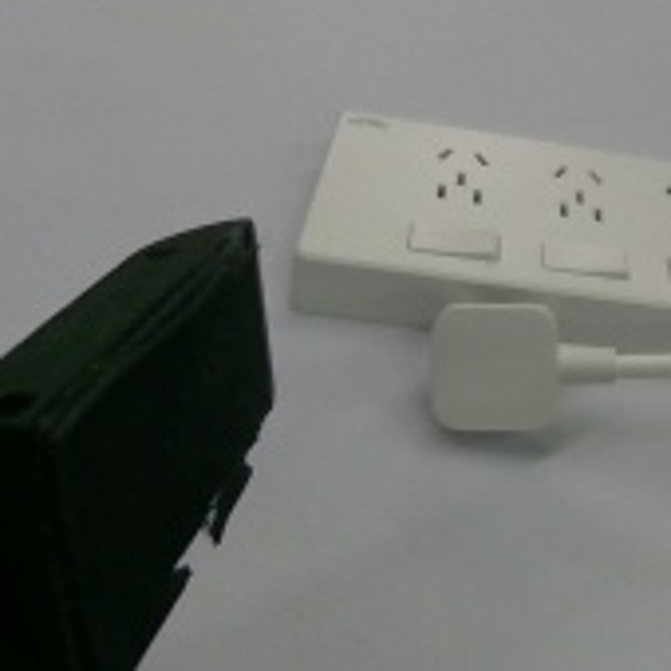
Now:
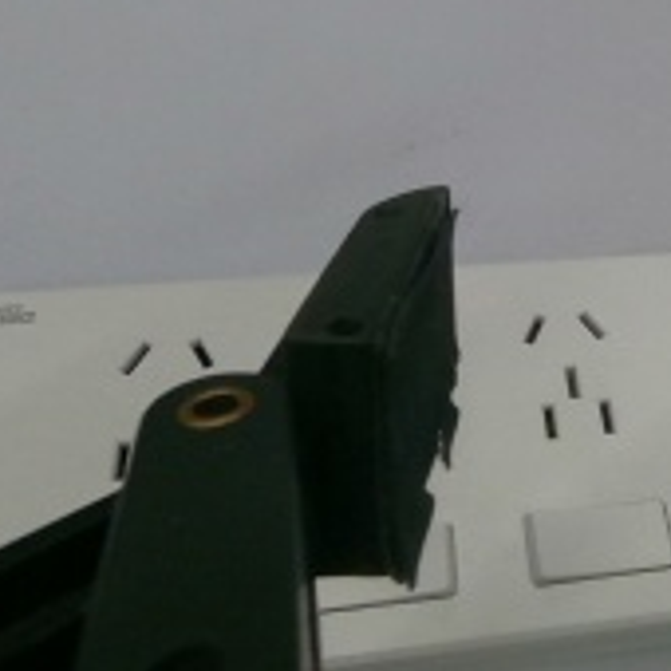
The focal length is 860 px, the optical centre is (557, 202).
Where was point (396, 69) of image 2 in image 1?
[569, 82]
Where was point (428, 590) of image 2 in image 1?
[614, 273]
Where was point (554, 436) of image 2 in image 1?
out of view
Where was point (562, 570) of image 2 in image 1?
out of view
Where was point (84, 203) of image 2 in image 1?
[382, 108]
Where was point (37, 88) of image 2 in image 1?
[348, 51]
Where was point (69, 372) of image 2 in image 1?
[409, 152]
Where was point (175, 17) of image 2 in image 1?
[429, 33]
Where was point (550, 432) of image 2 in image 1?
out of view
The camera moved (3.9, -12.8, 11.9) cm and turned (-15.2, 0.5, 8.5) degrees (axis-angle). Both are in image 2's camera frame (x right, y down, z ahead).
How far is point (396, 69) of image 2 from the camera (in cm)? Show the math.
In image 1: (569, 82)
Lens distortion: small
Corrected for the turn = (569, 82) rotated by (15.2, -0.5, -8.5) degrees = (525, -165)
Parallax in y = -165 - 69 = -234 px
Pixels from centre = -165 - 202 = -367 px
Depth = (focal length · move down - pixels from centre · move ahead) / parallax = (860 · (-12.8) - (-367) · 11.9) / (-234) = (-11008 - (-4367.3)) / (-234) = -6640.7 / (-234) = 28.4 cm
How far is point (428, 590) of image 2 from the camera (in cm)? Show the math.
In image 1: (614, 273)
Lens distortion: small
Corrected for the turn = (614, 273) rotated by (15.2, -0.5, -8.5) degrees = (600, 35)
Parallax in y = 35 - 590 = -555 px
Pixels from centre = 35 - 202 = -167 px
Depth = (focal length · move down - pixels from centre · move ahead) / parallax = (860 · (-12.8) - (-167) · 11.9) / (-555) = (-11008 - (-1987.3)) / (-555) = -9020.7 / (-555) = 16.3 cm
